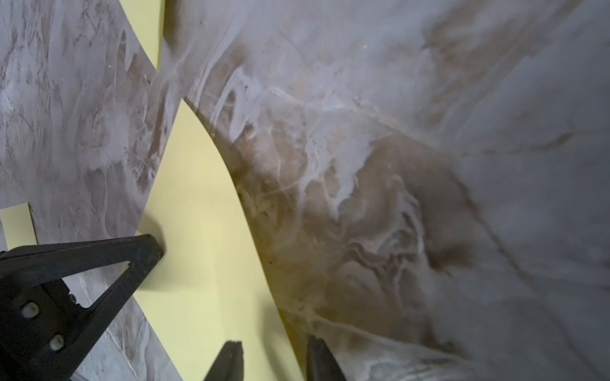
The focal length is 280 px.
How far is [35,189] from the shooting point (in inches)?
10.62

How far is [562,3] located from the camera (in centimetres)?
7.4

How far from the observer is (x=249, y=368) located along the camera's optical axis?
0.462 feet

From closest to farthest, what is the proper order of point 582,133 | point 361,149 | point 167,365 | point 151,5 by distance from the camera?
point 582,133
point 361,149
point 151,5
point 167,365

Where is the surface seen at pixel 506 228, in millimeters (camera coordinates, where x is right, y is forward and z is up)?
(56, 85, -10)

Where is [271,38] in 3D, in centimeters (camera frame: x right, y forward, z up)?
(-1.4, 11.2, 5.6)

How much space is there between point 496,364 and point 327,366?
0.173ft

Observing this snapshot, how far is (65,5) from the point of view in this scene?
0.615 feet

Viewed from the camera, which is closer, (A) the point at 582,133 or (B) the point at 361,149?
(A) the point at 582,133

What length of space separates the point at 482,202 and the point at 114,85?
204mm

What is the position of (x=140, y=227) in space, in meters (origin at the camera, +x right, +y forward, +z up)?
(-0.110, 0.176, -0.023)

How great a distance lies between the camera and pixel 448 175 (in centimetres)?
9.0

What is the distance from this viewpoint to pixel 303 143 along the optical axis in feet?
0.365

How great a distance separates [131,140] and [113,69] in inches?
1.73

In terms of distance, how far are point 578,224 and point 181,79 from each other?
0.519 feet

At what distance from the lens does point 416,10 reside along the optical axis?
88 mm

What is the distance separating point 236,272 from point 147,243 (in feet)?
0.207

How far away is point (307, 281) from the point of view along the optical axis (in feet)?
0.392

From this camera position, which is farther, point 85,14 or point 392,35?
point 85,14

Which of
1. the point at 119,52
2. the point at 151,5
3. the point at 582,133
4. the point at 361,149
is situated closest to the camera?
the point at 582,133

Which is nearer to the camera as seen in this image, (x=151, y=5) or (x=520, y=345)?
(x=520, y=345)

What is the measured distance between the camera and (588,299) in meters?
0.079

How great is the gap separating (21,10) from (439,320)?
1.241ft
